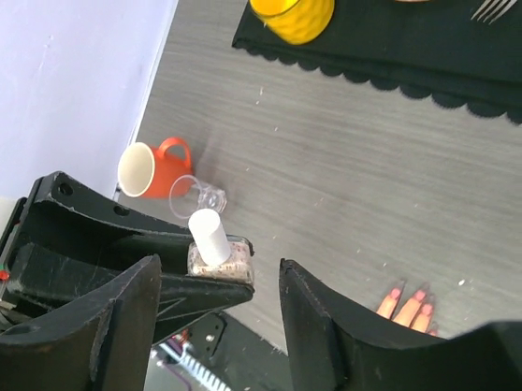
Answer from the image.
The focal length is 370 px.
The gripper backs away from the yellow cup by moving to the left.
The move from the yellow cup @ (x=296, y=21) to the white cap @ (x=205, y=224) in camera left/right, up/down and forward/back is 10 cm to the left, 25 cm down and 27 cm back.
